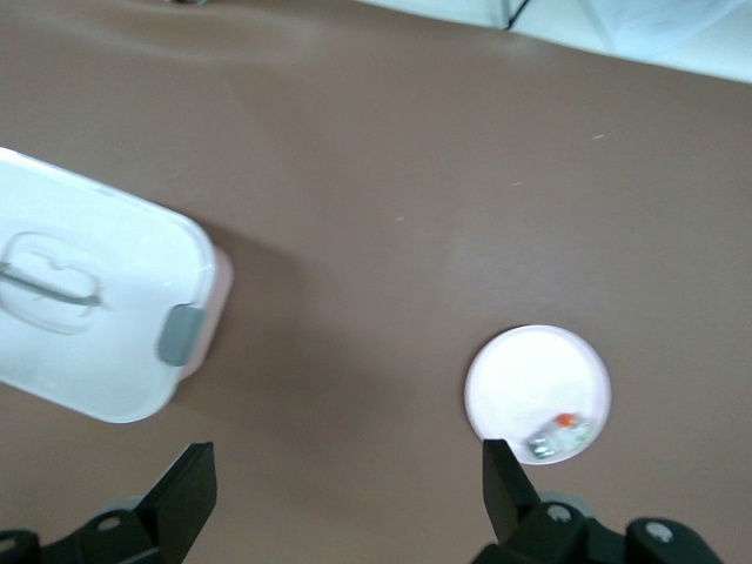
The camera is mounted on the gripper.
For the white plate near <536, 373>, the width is 19.2 cm.
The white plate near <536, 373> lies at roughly 61.5 cm from the camera.
